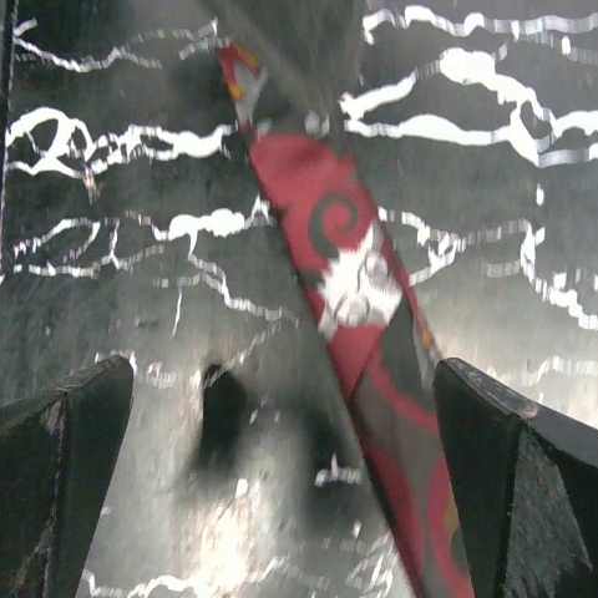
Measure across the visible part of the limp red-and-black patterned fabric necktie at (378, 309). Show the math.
True span ≈ 3.5 cm
Edges: (320, 332), (414, 296)
Span in pixels = √((414 − 320)² + (332 − 296)²) = 101 px
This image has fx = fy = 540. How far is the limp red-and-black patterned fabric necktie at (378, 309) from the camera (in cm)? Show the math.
Distance from the camera = focal length × true span / span in pixels = 540 × 3.5 / 101 = 18.7 cm
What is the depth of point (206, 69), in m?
0.215
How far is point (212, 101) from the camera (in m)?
0.213
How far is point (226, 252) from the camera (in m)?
0.204
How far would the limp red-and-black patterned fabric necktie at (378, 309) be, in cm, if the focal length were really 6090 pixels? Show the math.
Distance from the camera = focal length × true span / span in pixels = 6090 × 3.5 / 101 = 211.0 cm
